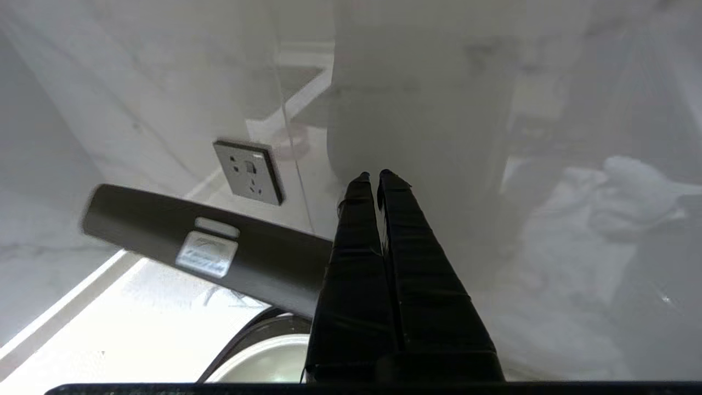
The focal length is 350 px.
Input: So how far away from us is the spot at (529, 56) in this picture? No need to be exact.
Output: 254 mm
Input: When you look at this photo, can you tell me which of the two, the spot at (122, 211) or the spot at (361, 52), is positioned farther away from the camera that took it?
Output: the spot at (361, 52)
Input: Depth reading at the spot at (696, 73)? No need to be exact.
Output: 218 mm
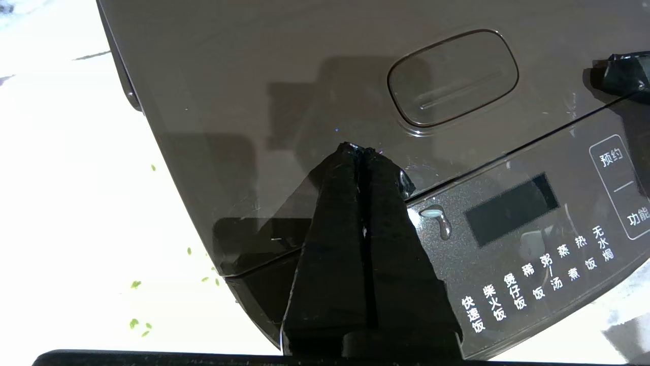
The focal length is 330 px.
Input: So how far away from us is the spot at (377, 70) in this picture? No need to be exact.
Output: 158 mm
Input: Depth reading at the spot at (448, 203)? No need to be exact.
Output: 149 mm
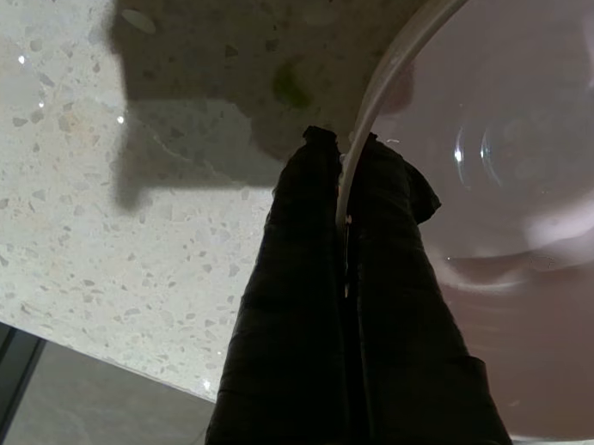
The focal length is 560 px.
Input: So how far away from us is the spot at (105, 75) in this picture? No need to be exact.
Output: 147 mm
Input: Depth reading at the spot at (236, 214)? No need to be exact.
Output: 173 mm
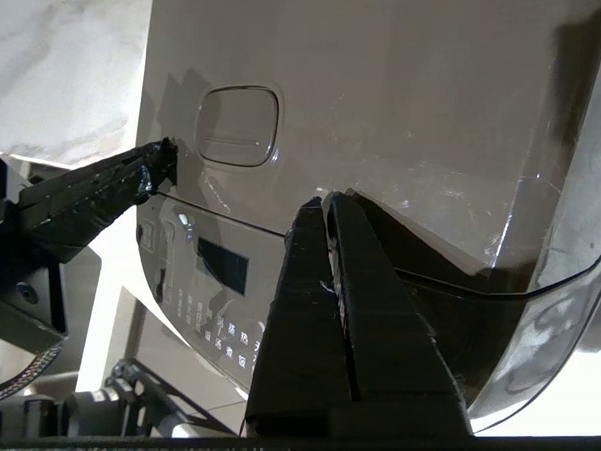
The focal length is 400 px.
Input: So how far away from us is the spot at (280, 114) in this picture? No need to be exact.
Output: 180 mm
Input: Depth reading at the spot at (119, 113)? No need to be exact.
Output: 698 mm
